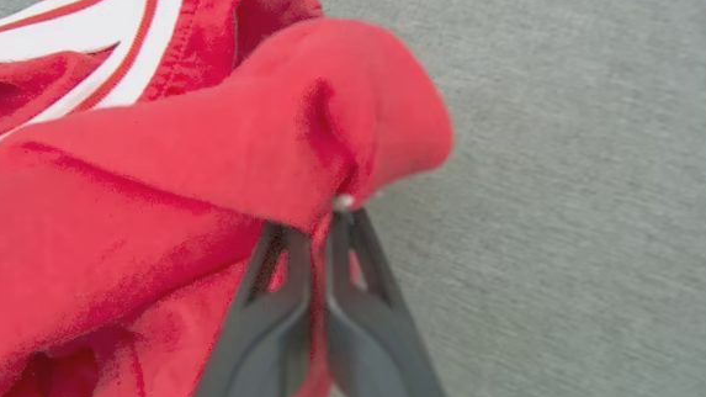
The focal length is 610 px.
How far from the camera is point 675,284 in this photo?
197 millimetres

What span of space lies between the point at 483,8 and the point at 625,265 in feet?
0.36

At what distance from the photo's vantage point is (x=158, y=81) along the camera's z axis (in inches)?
6.39

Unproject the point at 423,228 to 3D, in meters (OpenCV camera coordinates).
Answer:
(0.023, 0.010, 0.206)

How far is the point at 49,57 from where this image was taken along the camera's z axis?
177 mm

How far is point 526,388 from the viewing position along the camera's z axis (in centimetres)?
18.8

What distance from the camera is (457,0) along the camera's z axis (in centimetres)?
23.9

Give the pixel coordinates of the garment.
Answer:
[77,233]

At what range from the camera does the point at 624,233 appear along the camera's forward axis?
0.20m

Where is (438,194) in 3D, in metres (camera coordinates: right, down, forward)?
(0.029, -0.002, 0.210)

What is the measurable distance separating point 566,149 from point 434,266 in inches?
2.47

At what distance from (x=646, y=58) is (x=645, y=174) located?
4.8 cm

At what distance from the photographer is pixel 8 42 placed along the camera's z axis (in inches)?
7.16

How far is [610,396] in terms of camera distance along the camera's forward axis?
18.6 centimetres
